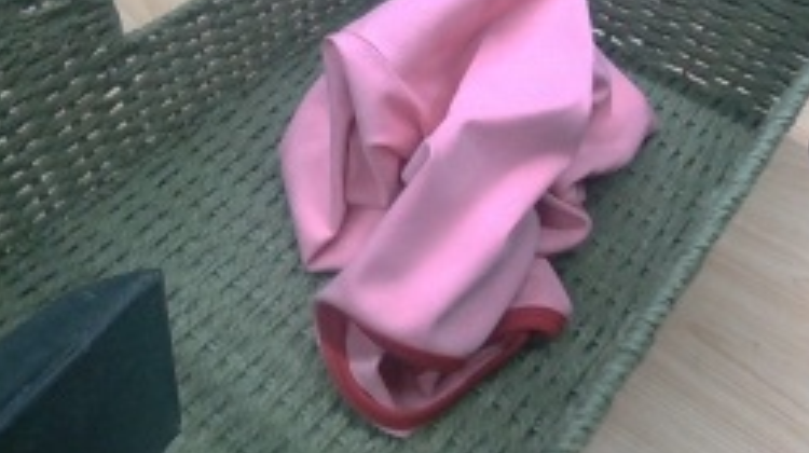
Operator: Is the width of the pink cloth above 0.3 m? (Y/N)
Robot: N.
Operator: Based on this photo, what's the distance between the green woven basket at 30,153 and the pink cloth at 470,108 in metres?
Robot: 0.191 m.
